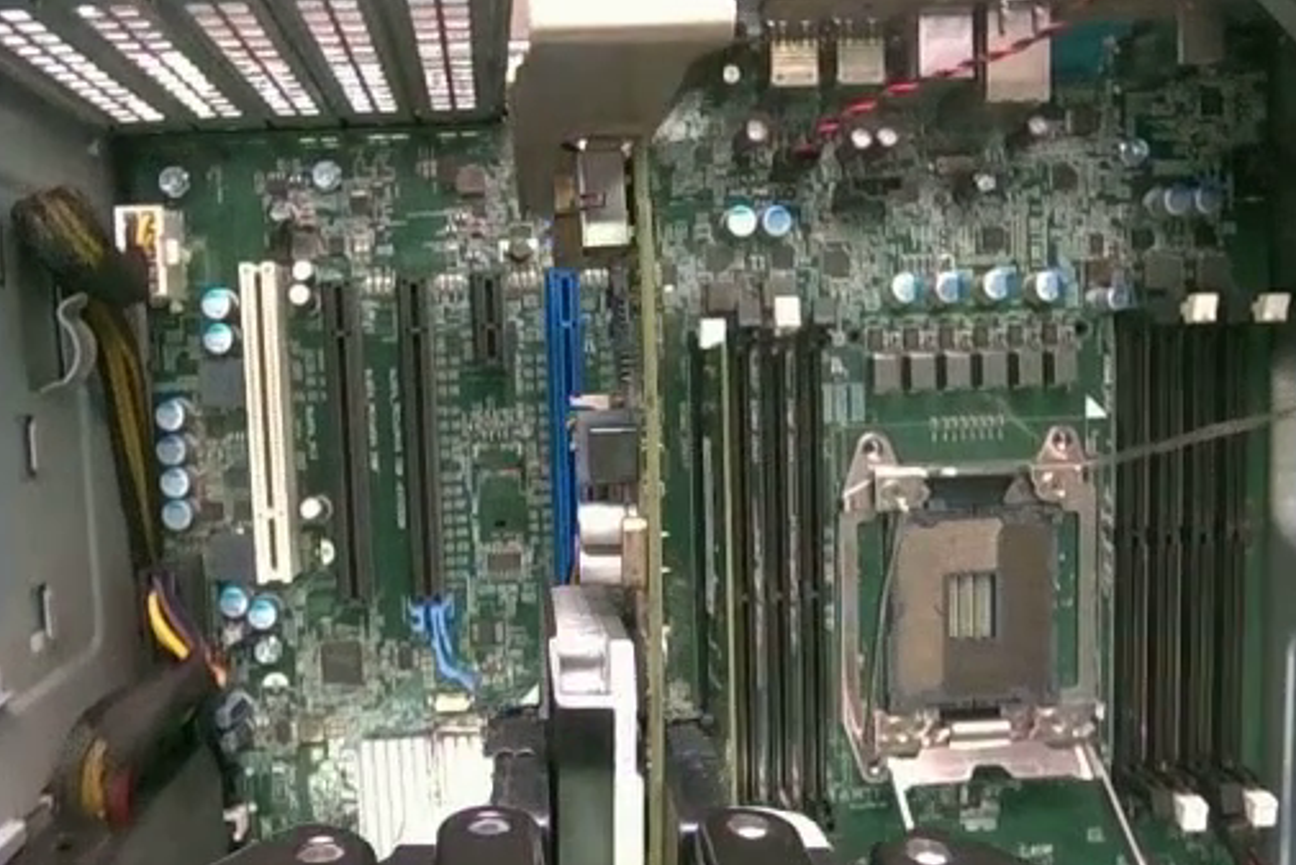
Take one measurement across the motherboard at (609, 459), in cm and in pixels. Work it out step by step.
Real span ≈ 31.6 cm
Edges: (161, 437), (1263, 492)
Span in the image = sqrt((1263 - 161)^2 + (492 - 437)^2) = 1103 px
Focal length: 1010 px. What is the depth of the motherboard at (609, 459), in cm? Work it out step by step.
Distance = focal length * real span / span in the image = 1010 * 31.6 / 1103 = 28.9 cm
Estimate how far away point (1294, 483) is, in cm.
28.9
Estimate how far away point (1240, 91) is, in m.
0.286
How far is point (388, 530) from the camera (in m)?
0.285
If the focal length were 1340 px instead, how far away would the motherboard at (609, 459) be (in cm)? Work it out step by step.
Distance = focal length * real span / span in the image = 1340 * 31.6 / 1103 = 38.4 cm
